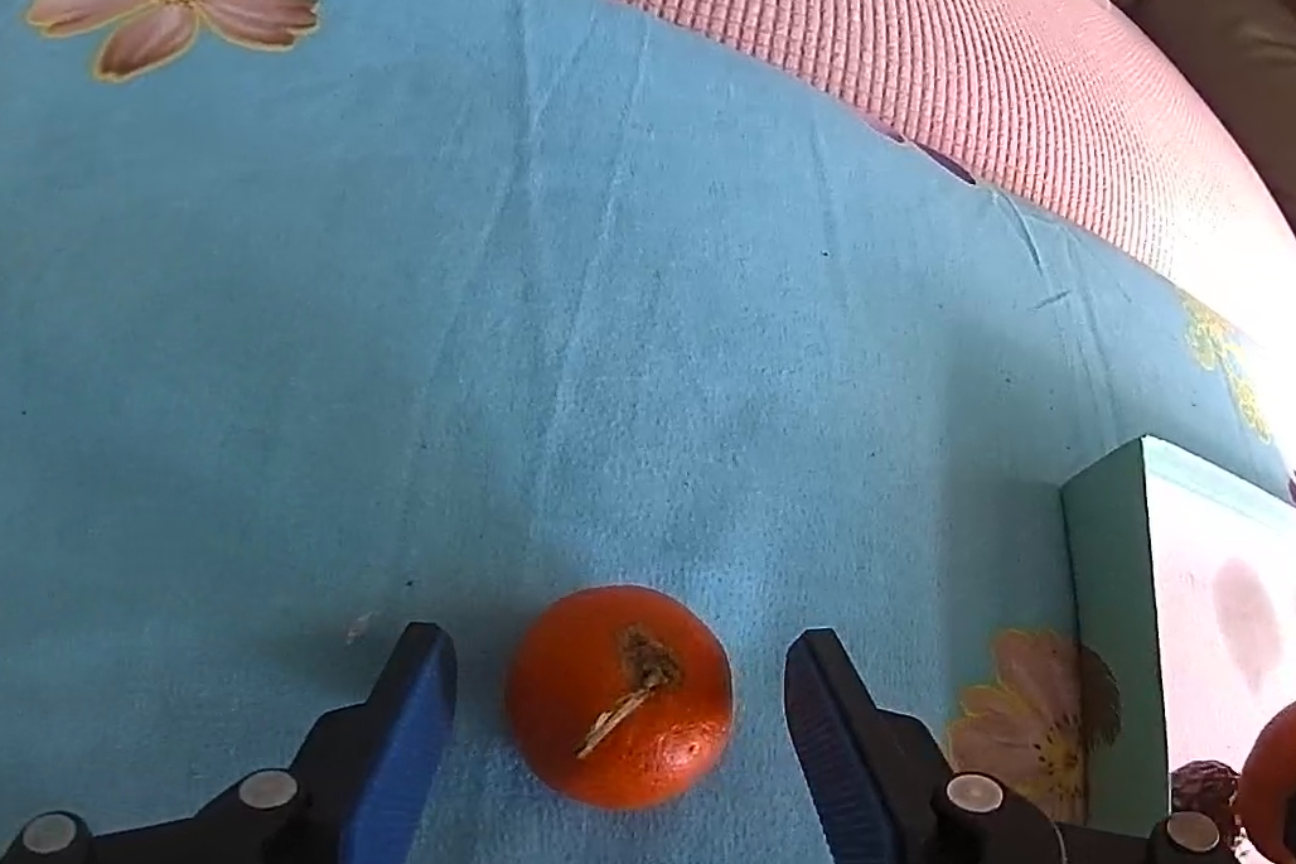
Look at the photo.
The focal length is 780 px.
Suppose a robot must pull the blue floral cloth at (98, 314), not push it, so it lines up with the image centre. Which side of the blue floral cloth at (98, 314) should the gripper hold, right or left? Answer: Right
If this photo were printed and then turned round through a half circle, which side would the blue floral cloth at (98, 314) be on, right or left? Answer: Right
